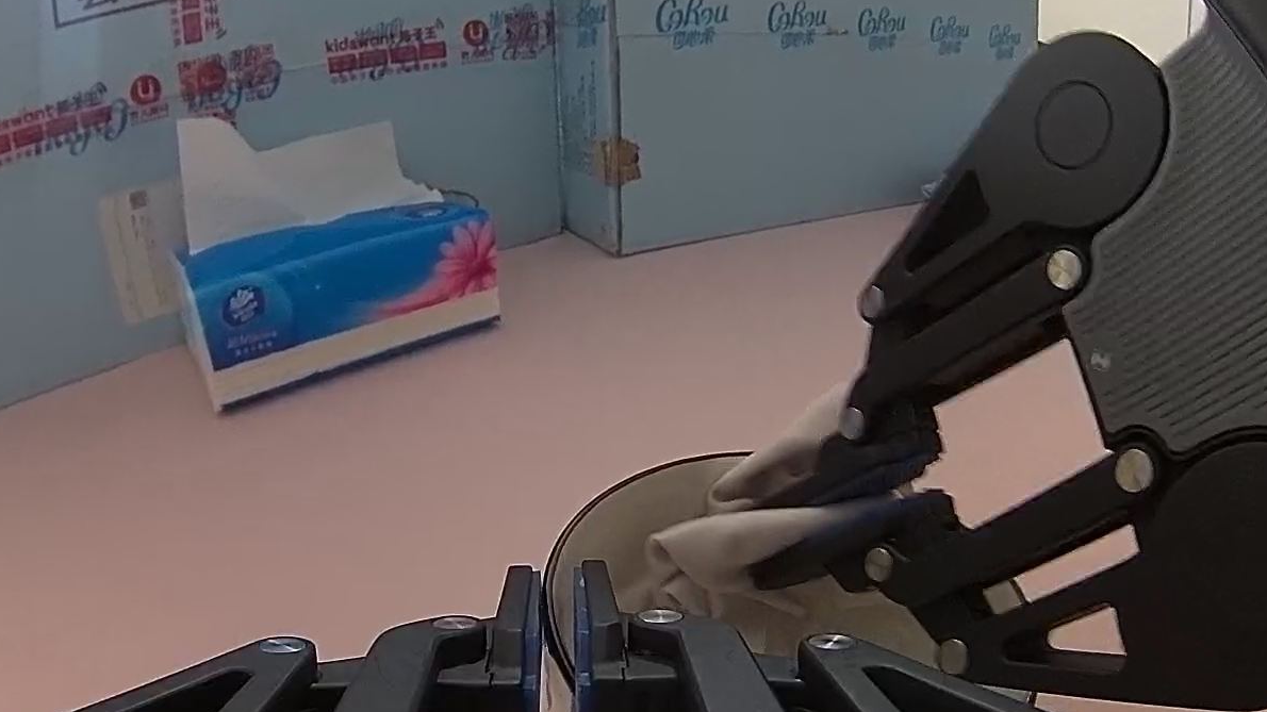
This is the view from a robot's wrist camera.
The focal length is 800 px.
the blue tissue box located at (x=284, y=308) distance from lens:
34 centimeters
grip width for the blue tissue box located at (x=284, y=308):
7 centimeters
